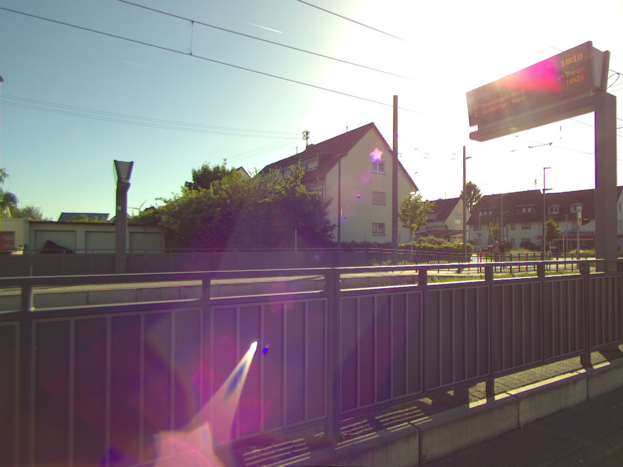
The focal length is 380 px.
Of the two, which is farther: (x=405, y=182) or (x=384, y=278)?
(x=405, y=182)

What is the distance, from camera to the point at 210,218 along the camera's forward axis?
2263 cm

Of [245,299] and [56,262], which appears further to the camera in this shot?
[56,262]

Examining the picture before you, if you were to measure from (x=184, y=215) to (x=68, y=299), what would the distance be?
45.5 ft

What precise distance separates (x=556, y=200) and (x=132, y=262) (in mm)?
74152

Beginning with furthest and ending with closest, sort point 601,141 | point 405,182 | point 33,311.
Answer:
point 405,182
point 33,311
point 601,141

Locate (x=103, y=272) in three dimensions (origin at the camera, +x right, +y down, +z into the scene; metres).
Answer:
(-6.19, 1.11, 11.73)

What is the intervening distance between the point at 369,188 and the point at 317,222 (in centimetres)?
1117

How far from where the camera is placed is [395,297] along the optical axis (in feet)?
29.2

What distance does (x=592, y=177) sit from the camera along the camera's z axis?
4.02 meters

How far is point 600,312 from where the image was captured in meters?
3.71

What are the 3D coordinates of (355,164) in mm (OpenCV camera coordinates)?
(3932, -5931, 33896)

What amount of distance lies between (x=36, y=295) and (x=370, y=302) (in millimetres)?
7286

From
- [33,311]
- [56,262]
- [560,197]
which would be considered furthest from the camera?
[560,197]

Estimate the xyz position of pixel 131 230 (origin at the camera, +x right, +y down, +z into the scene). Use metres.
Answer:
(-13.38, -0.18, 29.14)

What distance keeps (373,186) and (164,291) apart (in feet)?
90.0

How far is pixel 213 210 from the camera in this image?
73.0 ft

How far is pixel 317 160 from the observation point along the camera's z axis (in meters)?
34.1

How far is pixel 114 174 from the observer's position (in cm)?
1029

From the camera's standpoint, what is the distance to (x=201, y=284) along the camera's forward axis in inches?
404

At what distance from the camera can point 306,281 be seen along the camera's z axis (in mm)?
11720

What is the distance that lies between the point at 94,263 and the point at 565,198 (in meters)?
74.8

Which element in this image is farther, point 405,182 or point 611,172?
point 405,182
